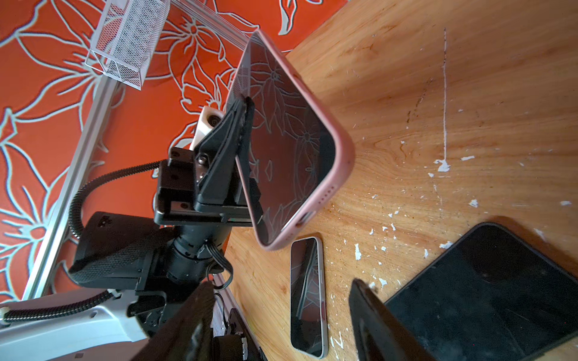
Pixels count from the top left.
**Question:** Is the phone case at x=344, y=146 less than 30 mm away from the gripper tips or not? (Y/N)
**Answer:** N

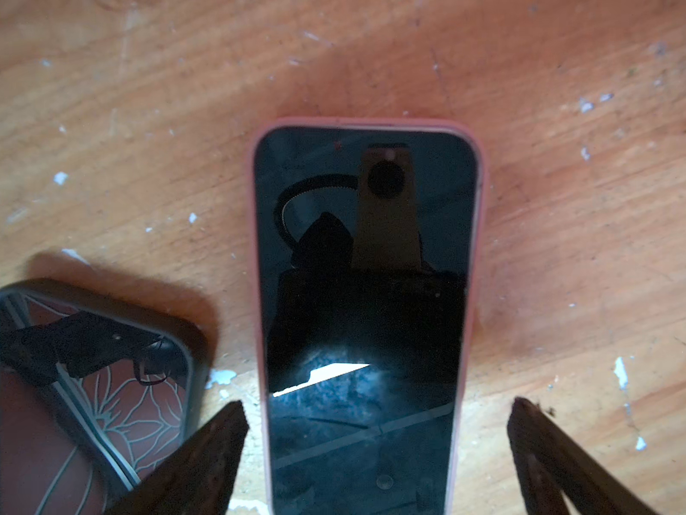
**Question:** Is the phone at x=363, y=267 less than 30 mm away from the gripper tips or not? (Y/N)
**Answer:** N

